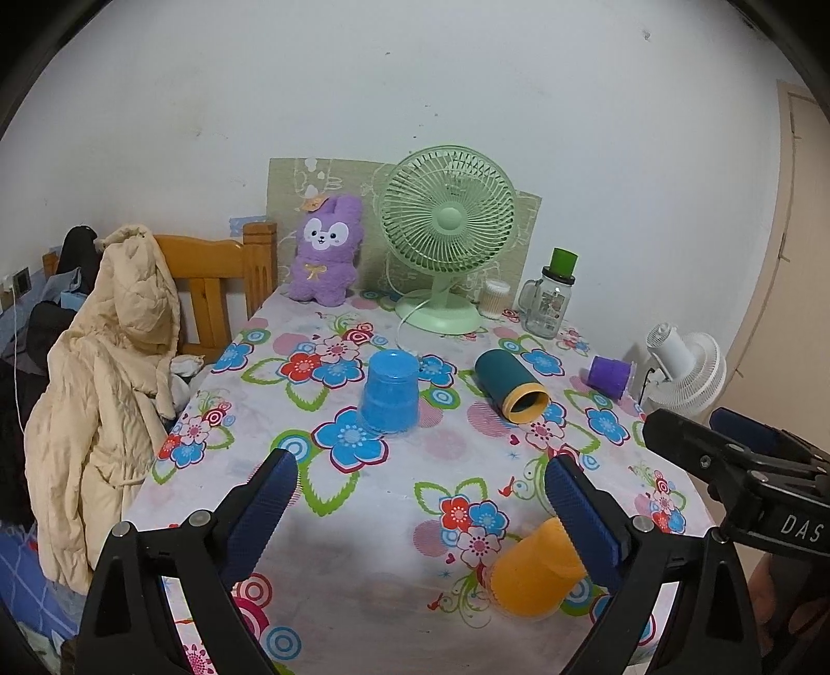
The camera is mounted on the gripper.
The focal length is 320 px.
- When the orange cup located at (534, 573) is moved to the purple cup located at (609, 374), is the motion up or down in the image?
- Up.
- If the blue cup located at (389, 391) marks the destination, how far should the orange cup located at (534, 573) travel left/right, up/down and forward/back as the camera sees it?
- 10.7cm to the left, 11.3cm up, 15.1cm forward.
- is a 4.4cm opening between the fingers wide enough for the blue cup located at (389, 391)?
- No.
- I need the purple cup located at (609, 374) at the blue cup located at (389, 391). Do I move it left or right in the picture?
- Left.
- Relative to the purple cup located at (609, 374), is the orange cup located at (534, 573) farther from or closer to the camera?
- Closer.
